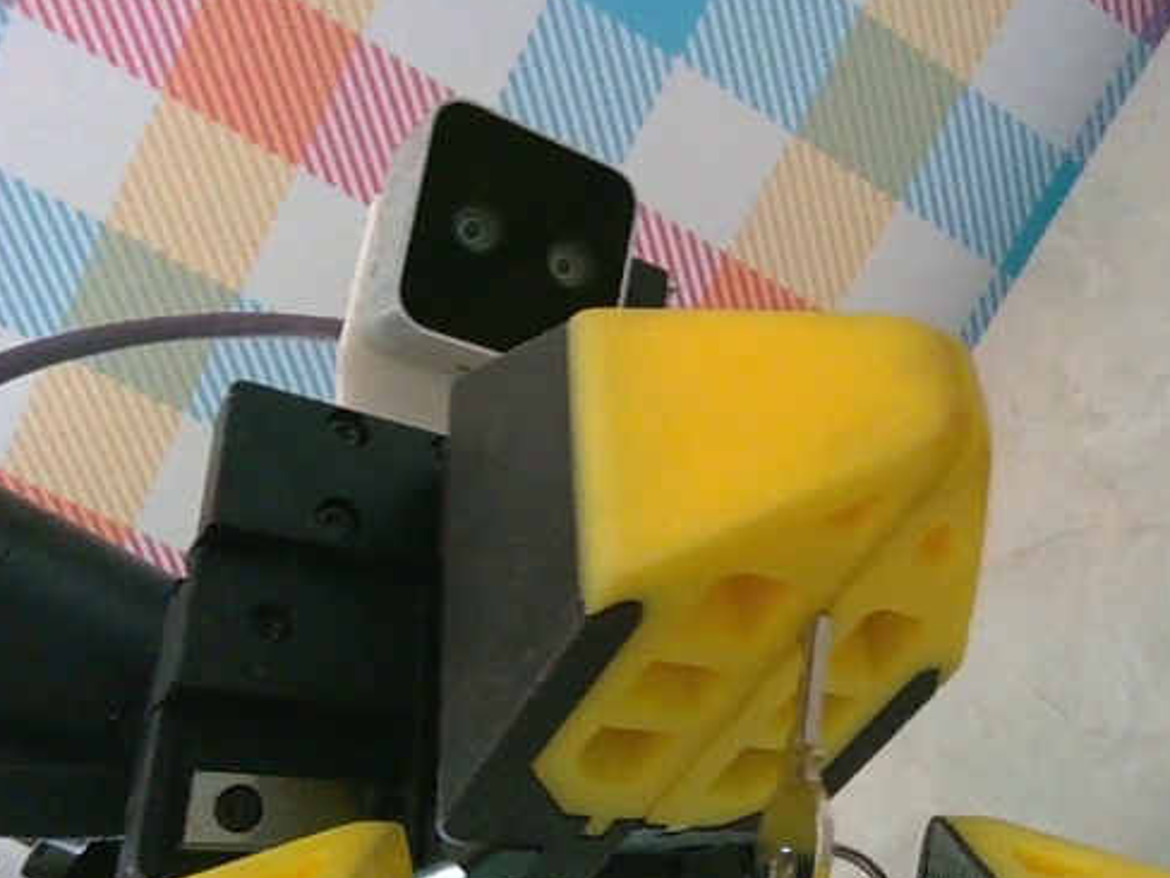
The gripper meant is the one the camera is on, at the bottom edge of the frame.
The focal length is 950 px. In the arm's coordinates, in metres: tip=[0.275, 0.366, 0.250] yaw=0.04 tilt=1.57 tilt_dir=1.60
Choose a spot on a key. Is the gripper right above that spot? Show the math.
Key: pixel (809, 701)
Where the gripper would land: right of the image
Gap right in the image ≈ 0.017 m, after correcting for the viewing angle (in raw pixels, the point is left of the landing spot)
Gap up in the image ≈ 0.011 m
Image right, in the arm's axes = (cos(yaw), sin(yaw)) = (cos(0.04), sin(0.04)) = (0.999, 0.040)
Image up, in the arm's axes = (-sin(yaw), cos(yaw)) = (-0.040, 0.999)
Move = gap right · image right + gap up · image up = 0.017 · (0.999, 0.040) + 0.011 · (-0.040, 0.999) = (0.017, 0.012) m
New position = tip + move = (0.275, 0.366) + (0.017, 0.012) = (0.292, 0.378) m
Length of the move = √(0.017² + 0.012²) = 0.021 m
Lined up (within 0.02 m)? 0.021 ≥ 0.02, so no
